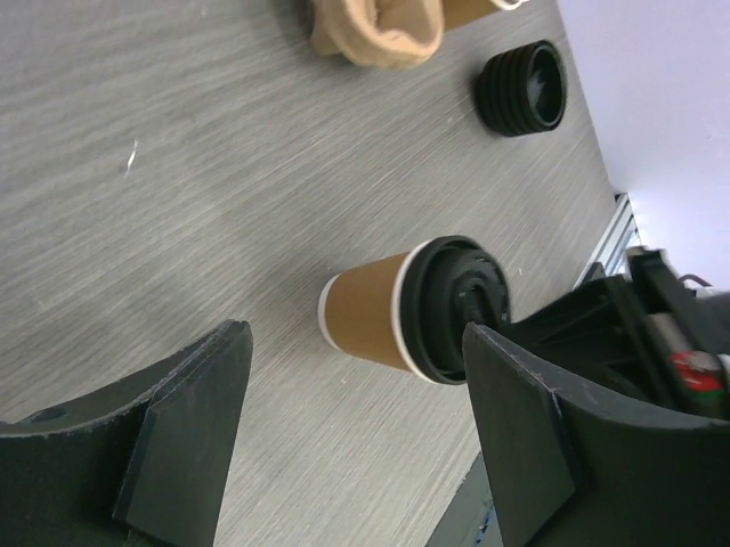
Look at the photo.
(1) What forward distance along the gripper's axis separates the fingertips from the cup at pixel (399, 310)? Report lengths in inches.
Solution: 2.5 inches
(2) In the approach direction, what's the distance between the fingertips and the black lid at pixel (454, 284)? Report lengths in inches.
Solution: 2.8 inches
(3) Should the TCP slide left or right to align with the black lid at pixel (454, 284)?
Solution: right
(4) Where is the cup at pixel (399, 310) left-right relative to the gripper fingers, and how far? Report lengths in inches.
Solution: 0.9 inches right
